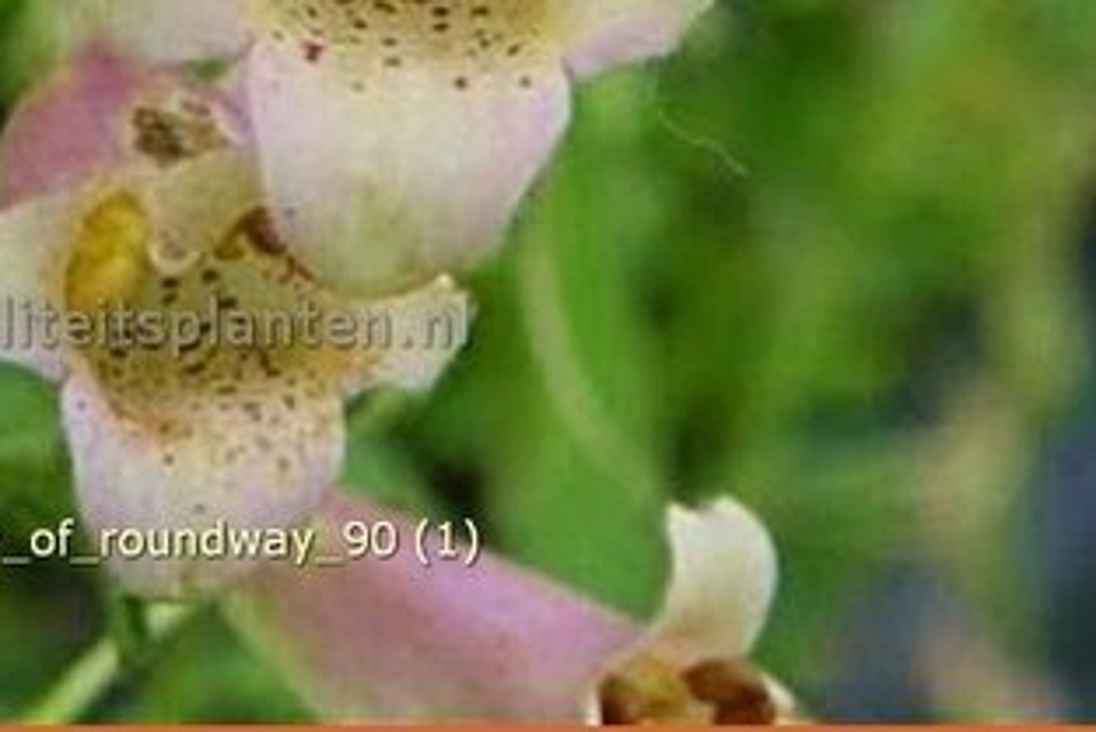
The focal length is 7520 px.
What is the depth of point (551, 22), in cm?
29.6
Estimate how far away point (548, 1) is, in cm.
29.7
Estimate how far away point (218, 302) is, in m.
0.304
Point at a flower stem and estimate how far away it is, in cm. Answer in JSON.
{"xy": [99, 670], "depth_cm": 37.2}
